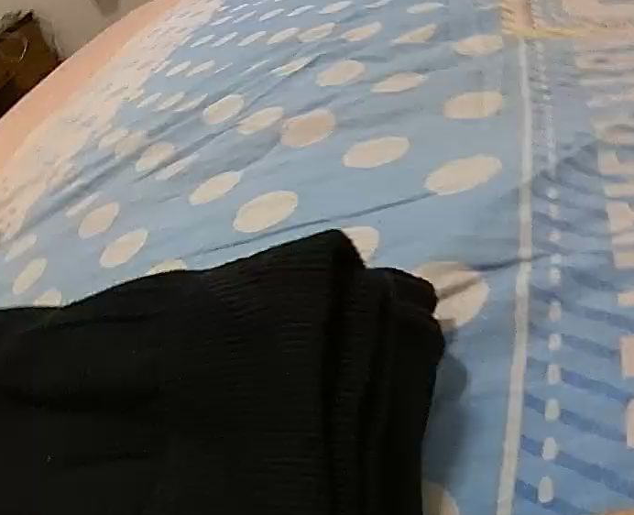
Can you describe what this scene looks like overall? A piece of black fabric with a ribbed texture lies on a light blue sheet patterned with pale dots, with a striped section on the right. The surface looks like a bed, with a peach-coloured edge along the upper left. A dark brown object and a bit of pale wall are visible in the top left corner.
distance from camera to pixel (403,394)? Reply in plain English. The camera is separated from pixel (403,394) by 0.134 m.
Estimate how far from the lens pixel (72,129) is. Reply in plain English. In camera coordinates, pixel (72,129) has a depth of 0.579 m.
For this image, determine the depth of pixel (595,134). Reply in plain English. The estimated depth of pixel (595,134) from the camera is 0.211 m.
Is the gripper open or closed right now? The gripper isn't visible in this photo, so I can't tell.
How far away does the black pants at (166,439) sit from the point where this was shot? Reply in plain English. The depth of the black pants at (166,439) is 0.143 m.
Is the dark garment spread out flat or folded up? It appears folded, with several layers stacked at its right edge.
